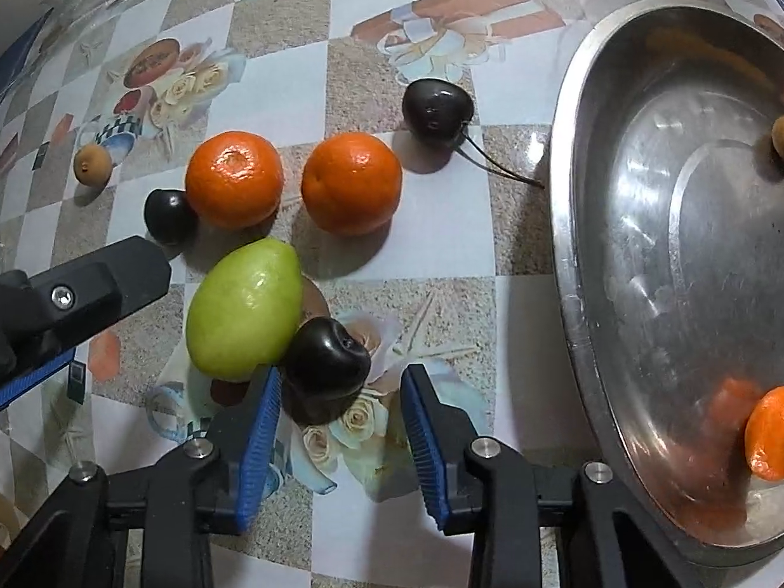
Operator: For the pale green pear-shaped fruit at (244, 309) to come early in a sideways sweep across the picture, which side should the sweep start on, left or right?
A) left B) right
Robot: A
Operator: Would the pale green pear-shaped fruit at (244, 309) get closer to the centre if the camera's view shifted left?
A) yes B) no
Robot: A
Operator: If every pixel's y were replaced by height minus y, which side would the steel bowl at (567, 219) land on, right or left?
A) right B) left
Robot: A
